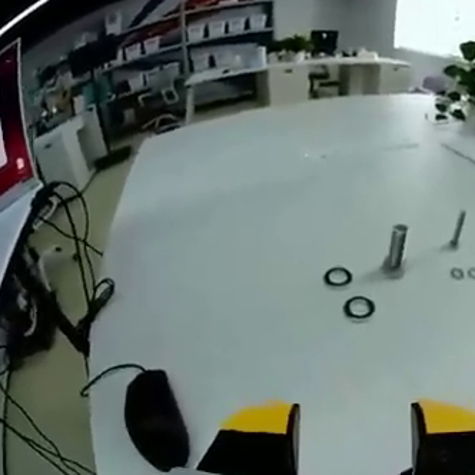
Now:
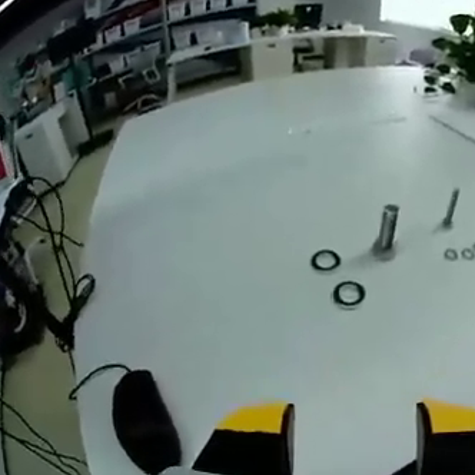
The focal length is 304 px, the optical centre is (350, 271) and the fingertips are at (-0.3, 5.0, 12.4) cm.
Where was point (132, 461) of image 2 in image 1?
[142, 456]
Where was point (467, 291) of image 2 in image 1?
[471, 308]
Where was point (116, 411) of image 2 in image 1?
[128, 408]
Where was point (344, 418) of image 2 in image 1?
[348, 423]
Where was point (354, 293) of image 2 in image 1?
[364, 307]
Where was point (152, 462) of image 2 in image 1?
[162, 457]
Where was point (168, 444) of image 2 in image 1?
[177, 442]
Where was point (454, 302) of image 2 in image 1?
[459, 318]
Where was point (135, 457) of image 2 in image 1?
[145, 451]
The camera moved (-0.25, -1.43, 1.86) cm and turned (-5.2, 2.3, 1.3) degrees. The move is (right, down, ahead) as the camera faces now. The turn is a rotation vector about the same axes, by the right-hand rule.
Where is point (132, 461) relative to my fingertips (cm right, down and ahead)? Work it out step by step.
Match in image 1: (142, 456)
Lens distortion: too large to triangulate
Depth ≈ 17.7 cm
Right of the camera ≈ -19.5 cm
Down from the camera ≈ 17.0 cm
From the fingertips = (right, down, depth) − fingertips = (-19.5, 17.0, 17.7) − (-0.3, 5.0, 12.4) = (-19.2, 12.0, 5.3) cm
Between the fingers? no
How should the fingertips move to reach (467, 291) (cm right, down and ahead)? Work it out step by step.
Match in image 1: (471, 308)
Lens distortion: too large to triangulate
Depth ≈ 34.2 cm
Right of the camera ≈ 13.9 cm
Down from the camera ≈ 2.4 cm
From the fingertips = (right, down, depth) − fingertips = (13.9, 2.4, 34.2) − (-0.3, 5.0, 12.4) = (14.2, -2.6, 21.8) cm
Between the fingers? no
